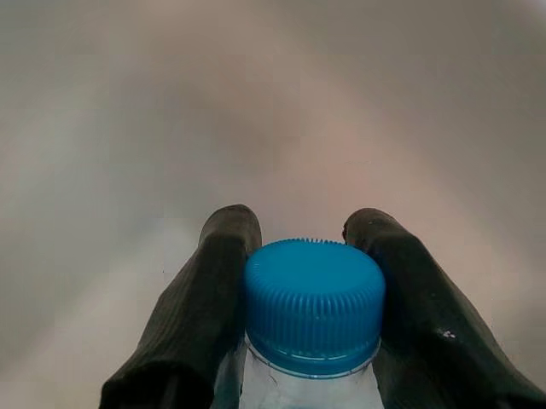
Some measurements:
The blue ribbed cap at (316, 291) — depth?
approximately 6.3 centimeters

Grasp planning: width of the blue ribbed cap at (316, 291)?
approximately 2.6 centimeters

